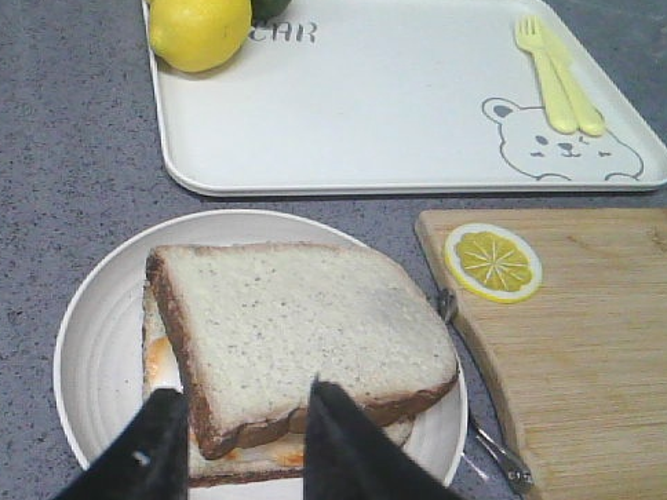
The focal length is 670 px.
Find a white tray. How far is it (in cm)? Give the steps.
Position in the image: (386, 87)
Endpoints: (155, 88), (612, 82)
Apparent span = √((612 − 155)² + (88 − 82)²) = 457 px
Physical span ≈ 37.6 cm
Distance from the camera = focal length × physical span / apparent span = 670 × 37.6 / 457 = 55.1 cm
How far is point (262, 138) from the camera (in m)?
0.470
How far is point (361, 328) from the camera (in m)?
0.324
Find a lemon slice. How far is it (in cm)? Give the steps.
Position in the image: (487, 256)
Endpoints: (443, 246), (540, 278)
Apparent span = √((540 − 443)² + (278 − 246)²) = 102 px
Physical span ≈ 5.9 cm
Distance from the camera = focal length × physical span / apparent span = 670 × 5.9 / 102 = 38.8 cm
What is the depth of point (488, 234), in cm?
41.4
